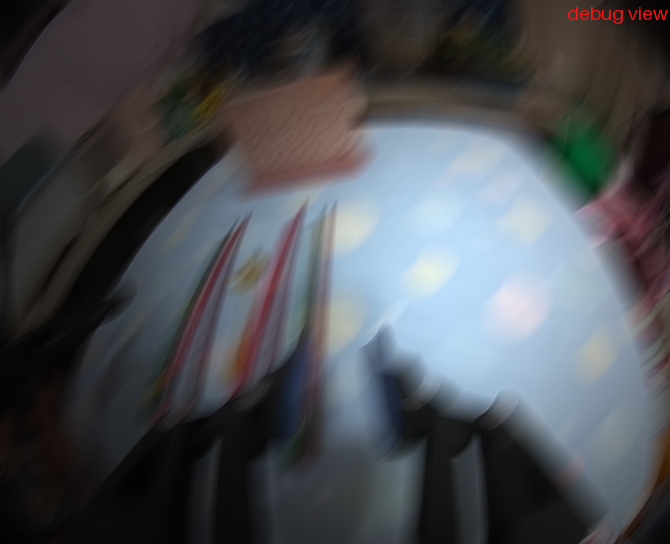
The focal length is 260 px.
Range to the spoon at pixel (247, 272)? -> ~0.239 meters
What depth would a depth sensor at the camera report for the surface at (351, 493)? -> ~0.116 meters
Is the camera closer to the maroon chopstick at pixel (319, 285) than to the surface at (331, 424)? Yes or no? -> no
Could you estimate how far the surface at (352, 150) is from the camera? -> ~0.316 meters
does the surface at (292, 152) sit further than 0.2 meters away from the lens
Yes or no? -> yes
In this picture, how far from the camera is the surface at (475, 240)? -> ~0.214 meters
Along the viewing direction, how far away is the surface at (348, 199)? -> ~0.290 meters
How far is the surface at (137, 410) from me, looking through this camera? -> ~0.170 meters
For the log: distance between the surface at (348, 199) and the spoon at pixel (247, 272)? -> ~0.140 meters
